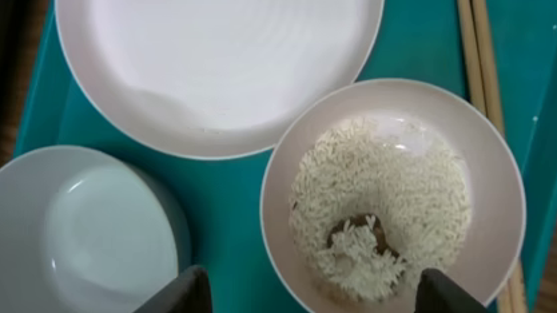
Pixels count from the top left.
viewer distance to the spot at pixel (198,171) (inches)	10
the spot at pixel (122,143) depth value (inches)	11
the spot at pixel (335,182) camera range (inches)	9
